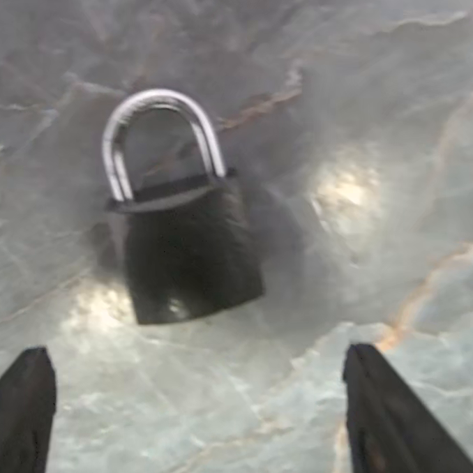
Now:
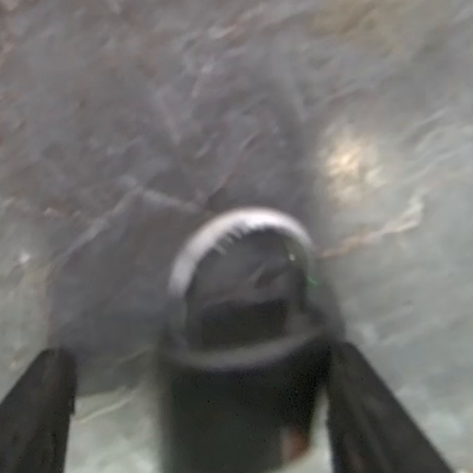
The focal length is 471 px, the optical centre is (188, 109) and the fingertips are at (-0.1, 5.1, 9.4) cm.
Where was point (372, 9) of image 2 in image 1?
out of view
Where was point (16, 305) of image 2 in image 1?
out of view
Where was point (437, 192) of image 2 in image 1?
[310, 63]
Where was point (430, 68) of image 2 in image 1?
out of view
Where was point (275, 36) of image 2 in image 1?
out of view
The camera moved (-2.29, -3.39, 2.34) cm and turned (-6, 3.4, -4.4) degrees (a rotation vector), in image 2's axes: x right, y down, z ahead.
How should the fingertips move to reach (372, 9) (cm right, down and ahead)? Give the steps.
Match in image 1: out of view, so can't triangulate
Depth ≈ 7.8 cm
Right of the camera ≈ 3.1 cm
Down from the camera ≈ -1.5 cm
Offset = (right, down, depth) − fingertips = (3.1, -1.5, 7.8) − (-0.1, 5.1, 9.4) = (3.2, -6.6, -1.6) cm
Between the fingers? no
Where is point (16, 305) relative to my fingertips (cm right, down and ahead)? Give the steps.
Match in image 1: out of view, so can't triangulate
Depth ≈ 9.3 cm
Right of the camera ≈ -3.4 cm
Down from the camera ≈ 3.7 cm
Offset = (right, down, depth) − fingertips = (-3.4, 3.7, 9.3) − (-0.1, 5.1, 9.4) = (-3.3, -1.4, -0.1) cm
Between the fingers? maybe
